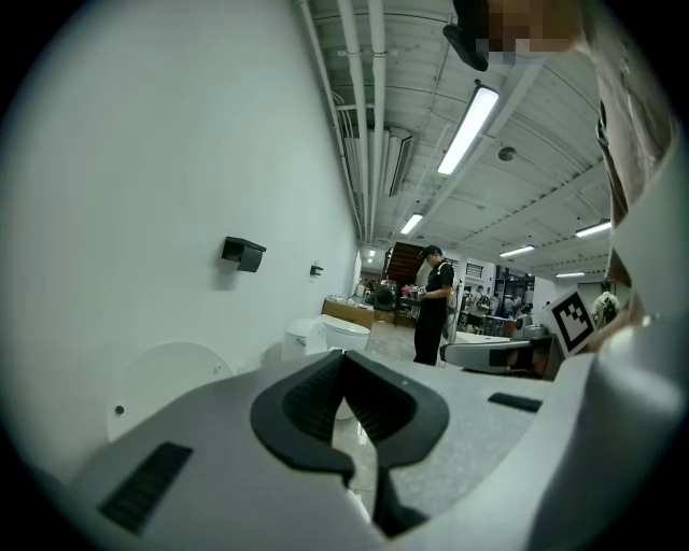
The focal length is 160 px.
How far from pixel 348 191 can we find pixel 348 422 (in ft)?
9.61

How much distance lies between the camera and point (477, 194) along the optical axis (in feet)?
6.90

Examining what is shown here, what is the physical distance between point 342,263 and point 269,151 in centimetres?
273.4

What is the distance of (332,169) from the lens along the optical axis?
1652 mm

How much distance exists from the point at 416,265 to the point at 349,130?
16.848ft

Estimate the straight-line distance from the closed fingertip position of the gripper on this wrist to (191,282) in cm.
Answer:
67.7

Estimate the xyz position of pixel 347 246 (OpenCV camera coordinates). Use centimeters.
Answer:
(11.6, -56.7, 344.7)

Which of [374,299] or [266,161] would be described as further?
[374,299]

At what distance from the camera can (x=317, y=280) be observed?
6.497ft

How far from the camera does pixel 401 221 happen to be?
3.92 m

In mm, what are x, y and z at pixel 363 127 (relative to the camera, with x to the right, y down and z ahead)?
(208, -1409, 1243)

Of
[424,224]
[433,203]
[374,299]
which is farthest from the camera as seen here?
[374,299]

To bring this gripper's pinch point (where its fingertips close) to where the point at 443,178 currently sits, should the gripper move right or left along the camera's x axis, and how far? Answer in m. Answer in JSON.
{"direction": "right", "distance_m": 1.584}

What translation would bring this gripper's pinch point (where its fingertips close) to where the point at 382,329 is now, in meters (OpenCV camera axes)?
(1.028, 1.385, 3.797)

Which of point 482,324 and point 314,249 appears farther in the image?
point 482,324

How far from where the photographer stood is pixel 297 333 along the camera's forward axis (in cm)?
104.5

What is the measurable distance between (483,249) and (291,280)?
569.1 cm

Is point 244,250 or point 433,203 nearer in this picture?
point 244,250

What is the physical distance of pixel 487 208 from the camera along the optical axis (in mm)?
2327

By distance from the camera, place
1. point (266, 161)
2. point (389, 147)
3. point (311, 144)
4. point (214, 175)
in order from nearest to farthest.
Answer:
point (214, 175) → point (266, 161) → point (311, 144) → point (389, 147)

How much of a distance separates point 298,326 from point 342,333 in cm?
79.1

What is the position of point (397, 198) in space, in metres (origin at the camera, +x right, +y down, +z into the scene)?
(1.144, -1.531, 3.041)

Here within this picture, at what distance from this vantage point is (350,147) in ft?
5.32

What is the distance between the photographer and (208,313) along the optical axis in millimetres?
568

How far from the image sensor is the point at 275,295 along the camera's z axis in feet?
3.61

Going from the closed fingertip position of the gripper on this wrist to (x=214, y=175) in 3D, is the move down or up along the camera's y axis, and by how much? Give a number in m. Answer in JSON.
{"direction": "up", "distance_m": 0.423}

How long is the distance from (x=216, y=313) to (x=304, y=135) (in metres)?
1.26
